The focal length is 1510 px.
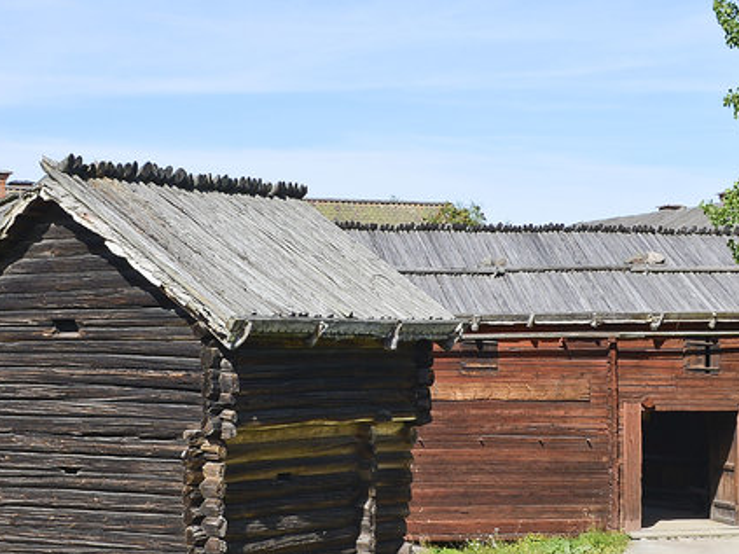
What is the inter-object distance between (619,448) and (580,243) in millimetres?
6966

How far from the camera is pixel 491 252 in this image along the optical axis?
37746mm

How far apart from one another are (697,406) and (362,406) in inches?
606

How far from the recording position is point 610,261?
123 feet

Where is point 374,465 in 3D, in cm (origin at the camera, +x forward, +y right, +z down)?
(2012, 7, 253)

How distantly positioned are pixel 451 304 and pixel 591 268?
4120 millimetres

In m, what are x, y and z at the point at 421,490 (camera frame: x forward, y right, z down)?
(32.67, 1.14, 4.64)

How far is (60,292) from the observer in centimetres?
1846

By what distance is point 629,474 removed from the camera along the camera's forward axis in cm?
3306

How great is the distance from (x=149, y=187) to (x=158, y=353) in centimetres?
285

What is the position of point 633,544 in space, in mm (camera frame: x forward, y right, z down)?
(31811, 5584, 5668)

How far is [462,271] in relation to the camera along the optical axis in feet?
115

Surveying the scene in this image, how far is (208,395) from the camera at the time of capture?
1720cm

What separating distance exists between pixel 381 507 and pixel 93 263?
5344mm

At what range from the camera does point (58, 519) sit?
18.4m

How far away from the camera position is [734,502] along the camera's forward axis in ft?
111

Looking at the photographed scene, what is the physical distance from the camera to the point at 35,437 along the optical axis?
18614mm
